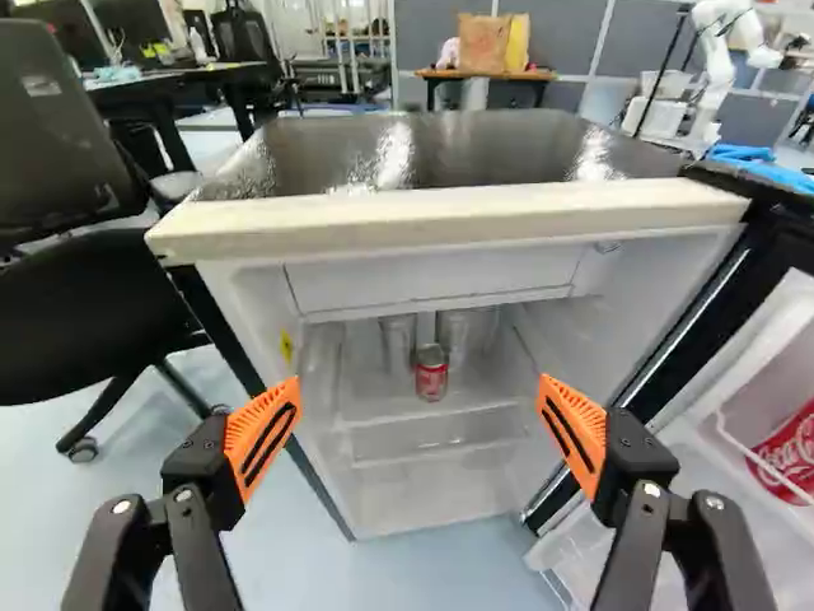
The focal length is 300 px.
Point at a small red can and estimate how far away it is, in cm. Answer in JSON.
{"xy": [430, 359], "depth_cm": 49.6}
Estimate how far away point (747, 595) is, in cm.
7.3
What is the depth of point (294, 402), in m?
0.176
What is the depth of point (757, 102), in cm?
232.3
